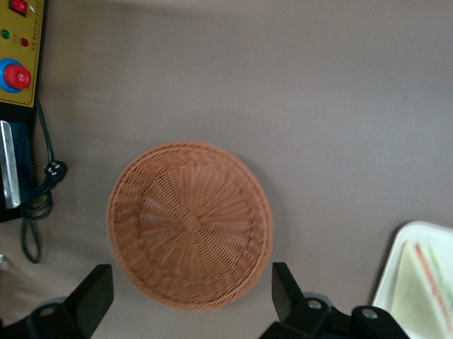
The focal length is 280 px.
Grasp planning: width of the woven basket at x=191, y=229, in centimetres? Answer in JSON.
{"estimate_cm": 29.0}
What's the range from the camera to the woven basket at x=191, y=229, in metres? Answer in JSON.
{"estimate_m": 0.505}
